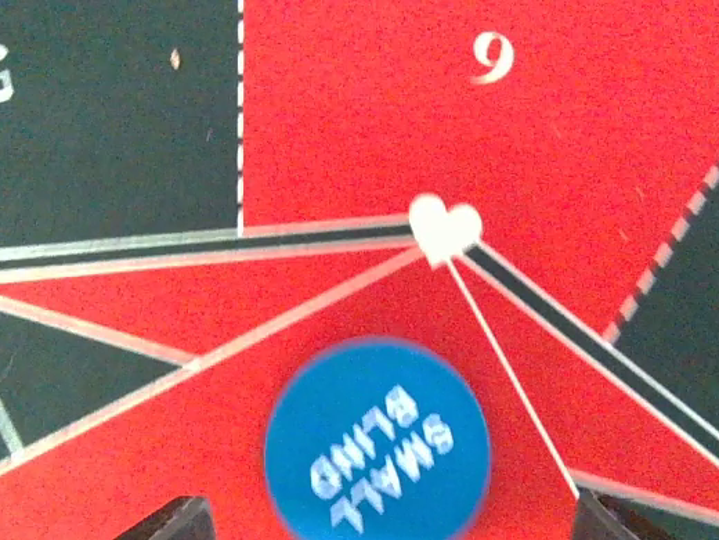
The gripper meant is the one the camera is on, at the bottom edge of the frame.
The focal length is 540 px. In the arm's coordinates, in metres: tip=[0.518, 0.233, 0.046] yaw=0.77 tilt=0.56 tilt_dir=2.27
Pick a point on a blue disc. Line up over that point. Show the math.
Blue disc: at (378, 454)
Going straight down, the gripper lands at: (389, 508)
Error right in the picture ≈ -0.002 m
Error up in the picture ≈ 0.011 m
Picture right, in the arm's axes = (cos(yaw), sin(yaw)) = (cos(0.77), sin(0.77)) = (0.718, 0.696)
Picture up, in the arm's axes = (-sin(yaw), cos(yaw)) = (-0.696, 0.718)
Move = error right * picture right + error up * picture up = -0.002 * (0.718, 0.696) + 0.011 * (-0.696, 0.718) = (-0.009, 0.007) m
Target = tip + move = (0.518, 0.233) + (-0.009, 0.007) = (0.509, 0.240) m
Length of the move = sqrt((-0.009)^2 + 0.007^2) = 0.011 m
Lined up already (within 0.02 m)? 0.011 < 0.02, so yes
